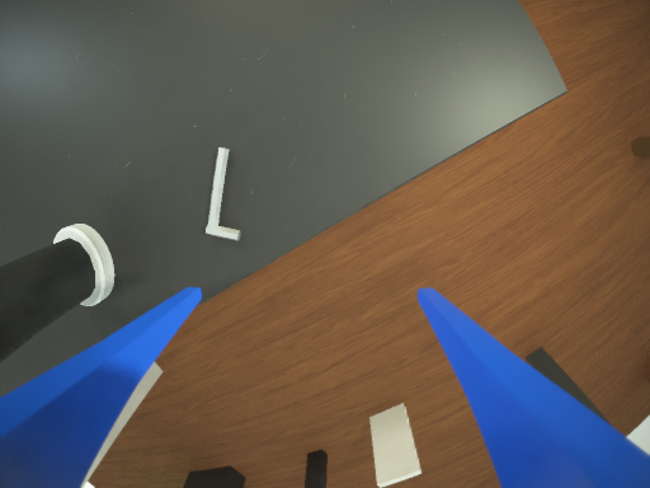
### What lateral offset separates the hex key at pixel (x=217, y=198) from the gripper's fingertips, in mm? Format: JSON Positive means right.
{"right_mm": -81}

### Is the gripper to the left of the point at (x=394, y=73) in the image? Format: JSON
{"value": true}

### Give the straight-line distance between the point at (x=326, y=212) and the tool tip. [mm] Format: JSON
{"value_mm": 127}

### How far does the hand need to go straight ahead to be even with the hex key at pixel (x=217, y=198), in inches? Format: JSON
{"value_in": 4.7}

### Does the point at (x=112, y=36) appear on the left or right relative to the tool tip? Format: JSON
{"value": "left"}

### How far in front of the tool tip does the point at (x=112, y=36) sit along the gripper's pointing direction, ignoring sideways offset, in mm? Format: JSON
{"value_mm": 124}

